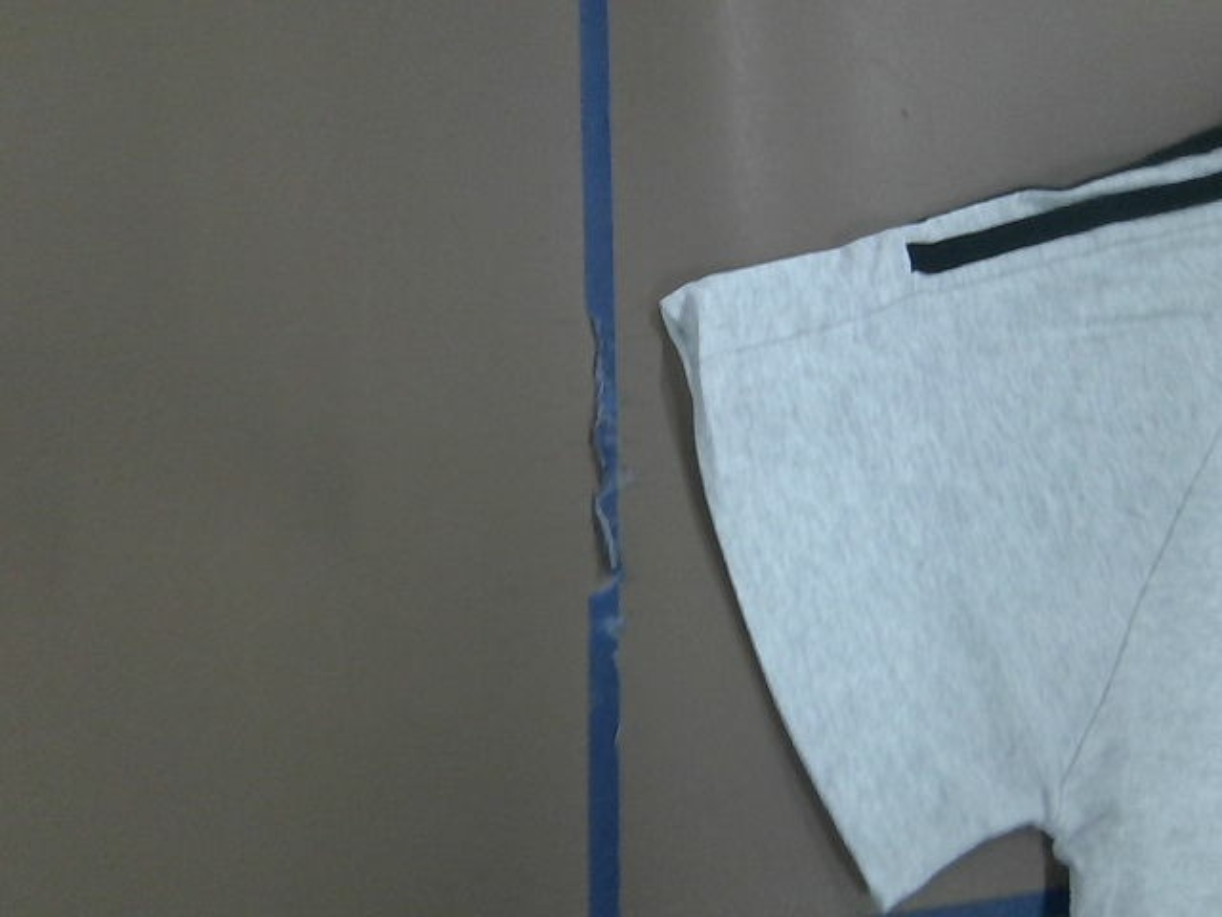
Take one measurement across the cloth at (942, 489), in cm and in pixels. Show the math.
Physical size ≈ 23.5 cm
Edges: (942, 214), (942, 866)
Size in pixels = 866 − 214 = 652 px
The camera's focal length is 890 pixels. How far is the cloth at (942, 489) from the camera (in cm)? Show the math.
Distance from the camera = focal length × physical size ÷ size in pixels = 890 × 23.5 ÷ 652 = 32.1 cm
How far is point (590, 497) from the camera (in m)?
0.290
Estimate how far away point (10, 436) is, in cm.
24.9
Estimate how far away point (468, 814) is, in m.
0.271
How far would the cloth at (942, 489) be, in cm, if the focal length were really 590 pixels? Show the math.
Distance from the camera = focal length × physical size ÷ size in pixels = 590 × 23.5 ÷ 652 = 21.3 cm
